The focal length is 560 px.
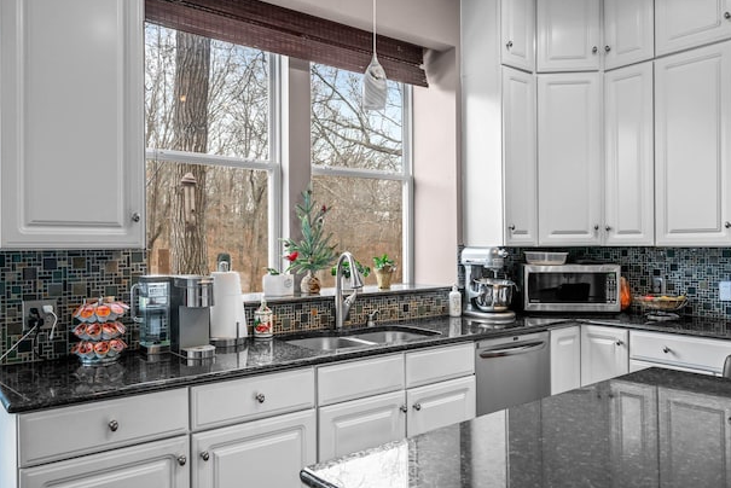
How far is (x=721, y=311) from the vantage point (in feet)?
10.9

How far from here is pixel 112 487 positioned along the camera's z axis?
5.57 feet

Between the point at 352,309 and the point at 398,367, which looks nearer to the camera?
the point at 398,367

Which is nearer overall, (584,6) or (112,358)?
(112,358)

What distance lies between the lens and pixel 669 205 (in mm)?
3228

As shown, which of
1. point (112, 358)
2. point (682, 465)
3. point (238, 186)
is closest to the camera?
point (682, 465)

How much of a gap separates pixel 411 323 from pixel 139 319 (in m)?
1.47

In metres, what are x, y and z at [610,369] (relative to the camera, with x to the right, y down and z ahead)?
(1.37, 0.70, 3.17)

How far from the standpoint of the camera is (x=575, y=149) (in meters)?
3.53

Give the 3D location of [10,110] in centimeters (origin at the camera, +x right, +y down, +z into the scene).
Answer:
(-115, -43, 181)

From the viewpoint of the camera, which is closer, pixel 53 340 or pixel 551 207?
pixel 53 340

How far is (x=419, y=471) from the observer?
1002mm

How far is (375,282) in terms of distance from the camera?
354cm

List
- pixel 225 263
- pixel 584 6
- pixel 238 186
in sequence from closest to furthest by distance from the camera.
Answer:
pixel 225 263 < pixel 238 186 < pixel 584 6

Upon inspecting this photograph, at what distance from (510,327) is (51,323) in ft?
6.99

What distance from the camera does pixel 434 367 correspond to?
259 cm

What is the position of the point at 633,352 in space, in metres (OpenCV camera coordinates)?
(1.45, 0.59, 3.07)

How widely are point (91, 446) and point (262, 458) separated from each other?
1.91 ft

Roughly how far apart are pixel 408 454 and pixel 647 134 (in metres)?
2.92

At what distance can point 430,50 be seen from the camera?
369 centimetres

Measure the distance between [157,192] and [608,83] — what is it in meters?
2.72

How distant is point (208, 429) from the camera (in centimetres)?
188

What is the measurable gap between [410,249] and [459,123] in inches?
34.6
